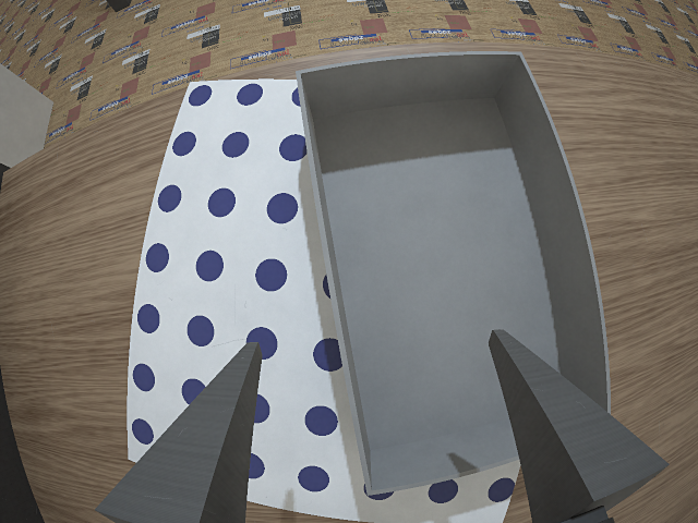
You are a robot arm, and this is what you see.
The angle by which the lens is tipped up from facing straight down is 8 degrees.
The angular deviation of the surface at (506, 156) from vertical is 90 degrees.
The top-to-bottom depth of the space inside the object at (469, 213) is 63 millimeters.
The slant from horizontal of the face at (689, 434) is 0 degrees.
